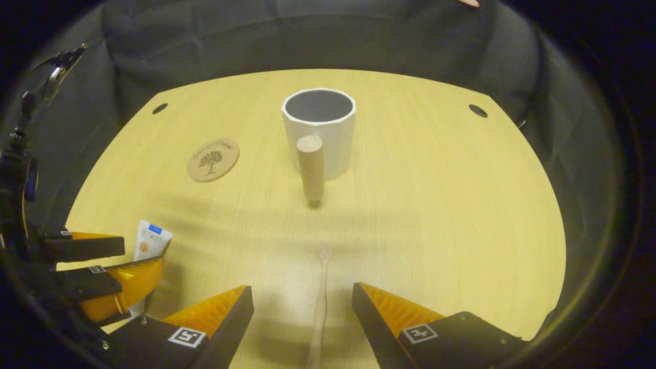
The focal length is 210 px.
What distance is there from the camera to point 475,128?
0.349m

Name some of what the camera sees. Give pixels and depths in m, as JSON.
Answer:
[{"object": "toothbrush", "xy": [318, 311], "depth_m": 0.175}, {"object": "cup", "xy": [328, 129], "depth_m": 0.199}, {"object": "coaster", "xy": [212, 159], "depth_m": 0.288}, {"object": "toothpaste", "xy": [153, 239], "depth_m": 0.185}]

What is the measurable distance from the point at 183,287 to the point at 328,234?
7.66 inches

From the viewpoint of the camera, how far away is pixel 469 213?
0.238m

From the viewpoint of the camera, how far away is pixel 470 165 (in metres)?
0.289

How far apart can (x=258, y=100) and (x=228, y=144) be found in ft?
0.551

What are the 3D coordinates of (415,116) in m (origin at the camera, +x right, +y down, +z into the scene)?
(0.172, -0.149, 0.360)

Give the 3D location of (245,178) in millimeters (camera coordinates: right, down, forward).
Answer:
(-113, -10, 273)

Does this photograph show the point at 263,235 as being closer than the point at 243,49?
Yes

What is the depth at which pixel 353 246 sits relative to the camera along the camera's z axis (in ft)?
0.719

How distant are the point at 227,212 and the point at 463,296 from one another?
321 mm

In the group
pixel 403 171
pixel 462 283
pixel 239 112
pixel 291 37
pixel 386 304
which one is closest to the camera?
pixel 386 304

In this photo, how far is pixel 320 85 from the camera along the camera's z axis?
443mm

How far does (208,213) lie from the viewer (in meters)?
0.237

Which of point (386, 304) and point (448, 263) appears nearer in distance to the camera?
point (386, 304)

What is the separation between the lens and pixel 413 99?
0.404 m

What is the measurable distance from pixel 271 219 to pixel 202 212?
0.329ft

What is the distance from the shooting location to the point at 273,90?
435mm
